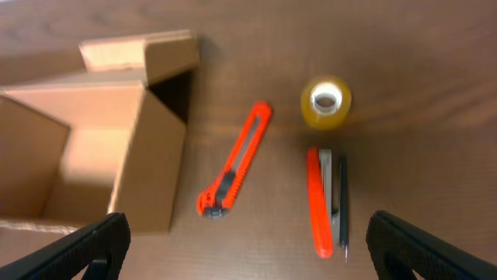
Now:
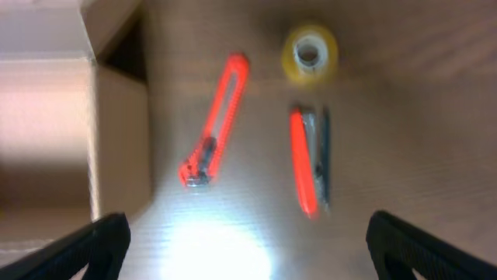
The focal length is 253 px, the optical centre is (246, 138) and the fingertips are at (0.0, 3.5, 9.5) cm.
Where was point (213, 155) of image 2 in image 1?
[230, 188]
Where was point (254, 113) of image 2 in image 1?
[273, 153]
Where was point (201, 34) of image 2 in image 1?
[236, 89]
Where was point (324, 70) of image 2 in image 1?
[339, 114]
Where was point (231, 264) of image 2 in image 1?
out of view
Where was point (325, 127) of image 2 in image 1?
[343, 170]
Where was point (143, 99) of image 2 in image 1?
[180, 135]
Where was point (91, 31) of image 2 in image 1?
[149, 67]
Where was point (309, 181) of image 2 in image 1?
[324, 221]
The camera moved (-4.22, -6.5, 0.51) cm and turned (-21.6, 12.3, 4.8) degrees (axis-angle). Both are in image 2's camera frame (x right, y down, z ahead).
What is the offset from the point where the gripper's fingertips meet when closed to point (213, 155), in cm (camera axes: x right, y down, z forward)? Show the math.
In image 1: (230, 188)
Lens distortion: small
Corrected for the turn = (230, 188) rotated by (21.6, -12.3, -4.8) degrees = (174, 95)
Disparity in y = 95 − 155 = -60 px
Pixels from centre = 95 − 138 = -43 px
Depth = (focal length × move down − pixels from centre × move ahead) / disparity = (253 × (-6.5) − (-43) × 0.51) / (-60) = (-1644.5 − (-21.93)) / (-60) = -1622.57 / (-60) = 27.0 cm
Right of the camera = (x − centre x) × depth / focal length = (213 − 246) × 27.0 / 253 = -3.5 cm
Down from the camera = (y − centre y) × depth / focal length = (155 − 138) × 27.0 / 253 = 1.8 cm
Offset = (right, down, depth) − fingertips = (-3.5, 1.8, 27.0) − (0.0, 3.5, 9.5) = (-3.5, -1.7, 17.5) cm
If I closed now, would that point be between the fingertips? no
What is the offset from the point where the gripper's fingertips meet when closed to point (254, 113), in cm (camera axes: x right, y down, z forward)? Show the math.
In image 1: (273, 153)
Lens distortion: small
Corrected for the turn = (273, 153) rotated by (21.6, -12.3, -4.8) degrees = (215, 54)
Disparity in y = 54 − 113 = -59 px
Pixels from centre = 54 − 138 = -84 px
Depth = (focal length × move down − pixels from centre × move ahead) / disparity = (253 × (-6.5) − (-84) × 0.51) / (-59) = (-1644.5 − (-42.84)) / (-59) = -1601.66 / (-59) = 27.1 cm
Right of the camera = (x − centre x) × depth / focal length = (254 − 246) × 27.1 / 253 = 0.9 cm
Down from the camera = (y − centre y) × depth / focal length = (113 − 138) × 27.1 / 253 = -2.7 cm
Offset = (right, down, depth) − fingertips = (0.9, -2.7, 27.1) − (0.0, 3.5, 9.5) = (0.9, -6.2, 17.6) cm
If I closed now, would that point be between the fingertips? no
